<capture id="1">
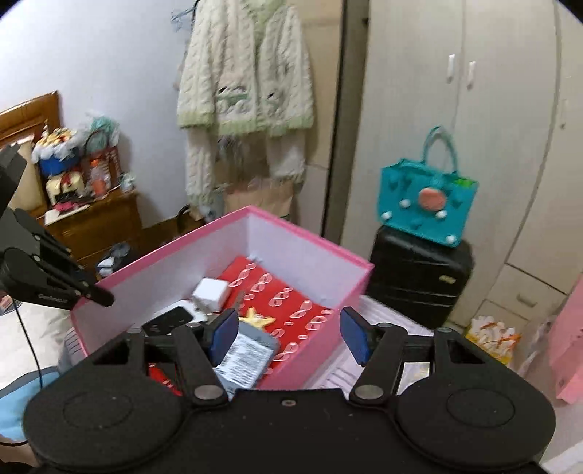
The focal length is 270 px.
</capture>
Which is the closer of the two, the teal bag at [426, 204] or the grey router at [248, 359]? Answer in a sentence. That would be the grey router.
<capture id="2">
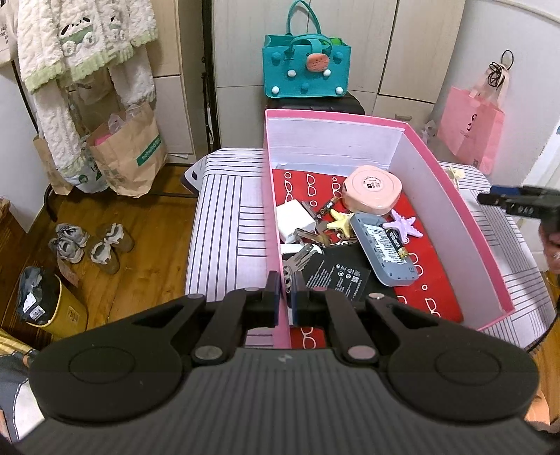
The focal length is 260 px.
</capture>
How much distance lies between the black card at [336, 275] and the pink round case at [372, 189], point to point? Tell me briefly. About 13.4 centimetres.
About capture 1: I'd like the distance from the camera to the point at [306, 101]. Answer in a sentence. It's 100.7 centimetres away.
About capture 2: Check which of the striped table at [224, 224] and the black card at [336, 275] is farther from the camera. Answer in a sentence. The striped table is deeper.
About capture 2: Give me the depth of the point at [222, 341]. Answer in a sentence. The depth is 6.3 centimetres.
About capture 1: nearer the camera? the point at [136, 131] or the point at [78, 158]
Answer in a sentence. That's the point at [78, 158].
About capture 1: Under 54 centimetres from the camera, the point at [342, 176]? no
